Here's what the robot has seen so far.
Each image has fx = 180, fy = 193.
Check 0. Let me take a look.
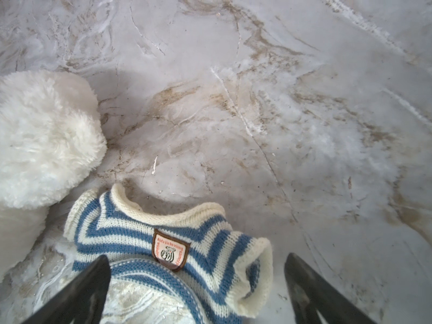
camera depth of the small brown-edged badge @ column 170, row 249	15.4 cm
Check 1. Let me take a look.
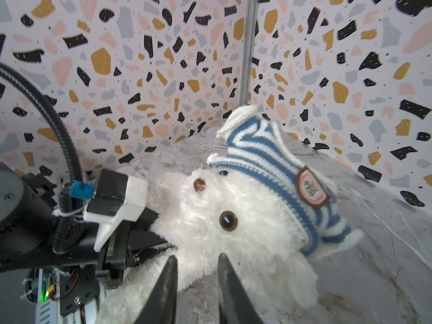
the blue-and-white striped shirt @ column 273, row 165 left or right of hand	right
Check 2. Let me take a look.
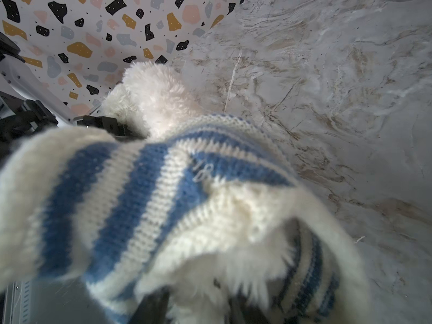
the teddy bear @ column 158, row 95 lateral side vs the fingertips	left
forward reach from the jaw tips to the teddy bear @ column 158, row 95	10.8 cm
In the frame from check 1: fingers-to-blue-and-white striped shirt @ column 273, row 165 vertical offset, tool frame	1.1 cm up
